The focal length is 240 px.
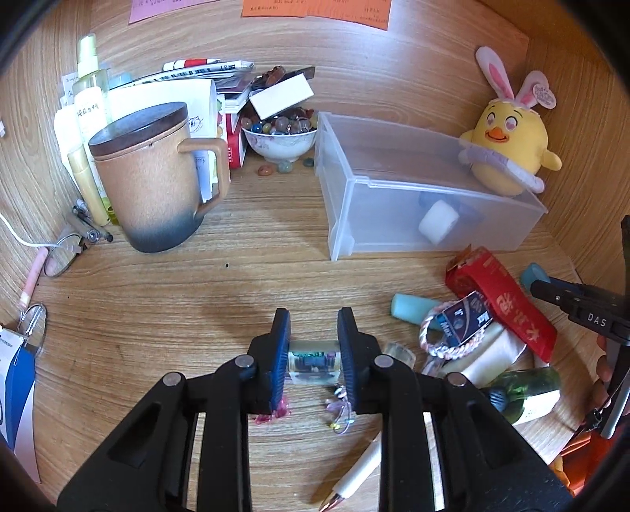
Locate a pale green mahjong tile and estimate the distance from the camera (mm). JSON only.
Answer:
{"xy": [312, 365], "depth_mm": 100}

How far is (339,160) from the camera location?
163 mm

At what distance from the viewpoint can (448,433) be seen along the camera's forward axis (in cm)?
4.6

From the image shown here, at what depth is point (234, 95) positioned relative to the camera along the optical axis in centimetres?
20.9

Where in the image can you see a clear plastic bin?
(417, 197)

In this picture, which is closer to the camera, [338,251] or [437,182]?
[338,251]

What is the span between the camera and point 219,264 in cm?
19.0

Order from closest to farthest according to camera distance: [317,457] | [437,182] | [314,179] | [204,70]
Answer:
[317,457], [204,70], [314,179], [437,182]

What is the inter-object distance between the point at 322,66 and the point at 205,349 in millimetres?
374

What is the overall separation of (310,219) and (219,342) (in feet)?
0.472

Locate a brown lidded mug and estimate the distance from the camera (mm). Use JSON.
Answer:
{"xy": [153, 181], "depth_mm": 141}

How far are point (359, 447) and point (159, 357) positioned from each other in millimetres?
141

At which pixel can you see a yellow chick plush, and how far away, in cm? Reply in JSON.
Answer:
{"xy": [508, 146], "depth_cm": 25.8}

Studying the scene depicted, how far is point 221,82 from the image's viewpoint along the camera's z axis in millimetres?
178

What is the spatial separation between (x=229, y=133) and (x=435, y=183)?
0.293 metres

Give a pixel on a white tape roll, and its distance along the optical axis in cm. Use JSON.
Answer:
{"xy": [437, 221], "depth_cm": 18.5}

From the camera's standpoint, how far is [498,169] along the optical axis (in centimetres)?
27.2

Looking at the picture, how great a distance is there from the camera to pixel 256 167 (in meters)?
0.298

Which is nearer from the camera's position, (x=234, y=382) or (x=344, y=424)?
(x=234, y=382)

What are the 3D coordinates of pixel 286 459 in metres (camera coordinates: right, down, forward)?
(-0.016, 0.115, 0.099)

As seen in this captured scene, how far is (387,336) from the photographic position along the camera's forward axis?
0.159m

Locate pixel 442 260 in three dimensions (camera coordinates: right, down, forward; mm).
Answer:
(126, 6, 214)
